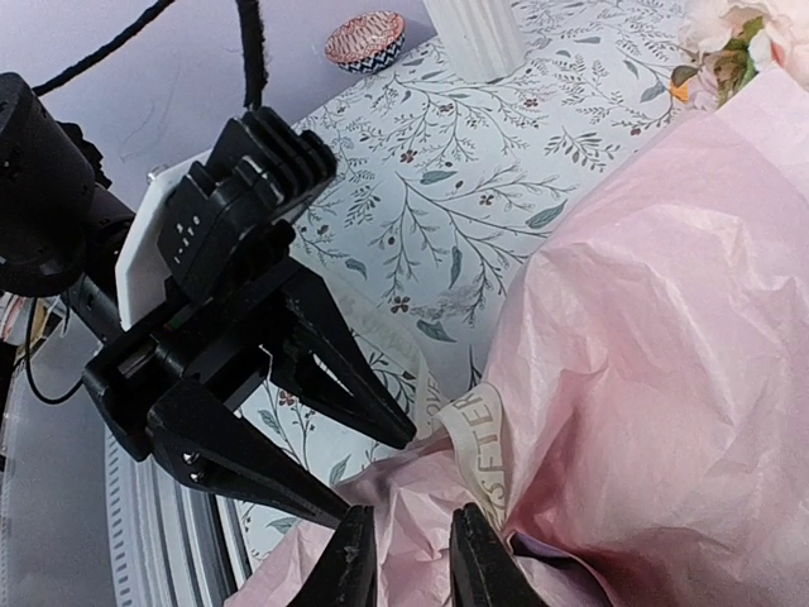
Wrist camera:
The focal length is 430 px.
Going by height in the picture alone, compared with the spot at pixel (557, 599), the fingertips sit higher.
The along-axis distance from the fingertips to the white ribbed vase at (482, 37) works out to 376 millimeters.
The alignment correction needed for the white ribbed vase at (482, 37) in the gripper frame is 74 millimeters right and 166 millimeters up.
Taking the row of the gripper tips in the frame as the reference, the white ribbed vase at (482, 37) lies above it.
